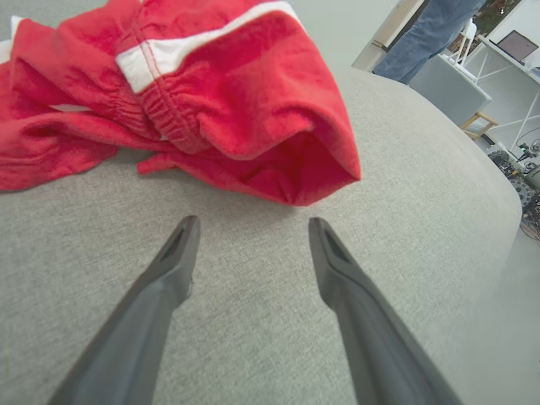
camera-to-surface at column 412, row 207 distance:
31cm
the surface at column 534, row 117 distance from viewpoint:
287cm
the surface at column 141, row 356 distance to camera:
6cm
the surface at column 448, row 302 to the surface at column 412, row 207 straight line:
10cm
